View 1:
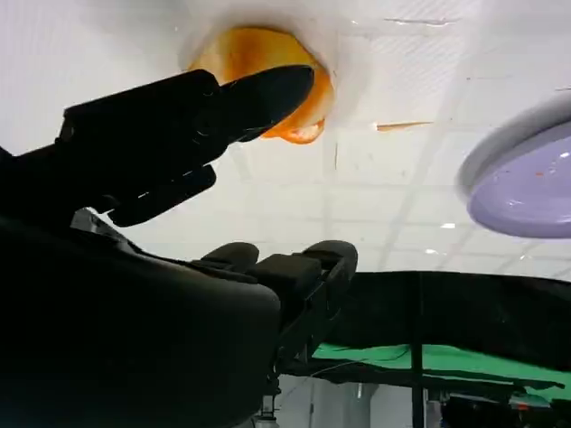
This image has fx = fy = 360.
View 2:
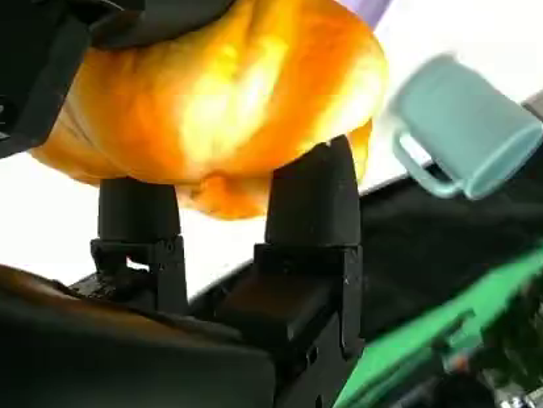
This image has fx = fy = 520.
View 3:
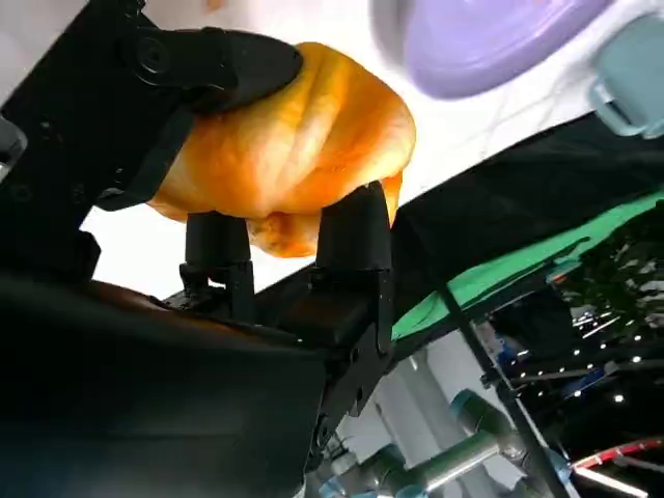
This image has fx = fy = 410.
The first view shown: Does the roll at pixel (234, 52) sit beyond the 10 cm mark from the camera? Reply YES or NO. YES
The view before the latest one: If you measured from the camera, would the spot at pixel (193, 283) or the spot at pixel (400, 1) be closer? The spot at pixel (400, 1), by the look of it.
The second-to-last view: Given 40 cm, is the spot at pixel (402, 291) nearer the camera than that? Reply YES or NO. NO
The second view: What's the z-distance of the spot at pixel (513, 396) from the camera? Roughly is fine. The depth is 381 cm.
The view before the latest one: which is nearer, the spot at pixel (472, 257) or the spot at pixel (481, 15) the spot at pixel (481, 15)
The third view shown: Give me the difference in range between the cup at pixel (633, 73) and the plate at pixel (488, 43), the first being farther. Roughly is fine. My estimate is 11 cm.
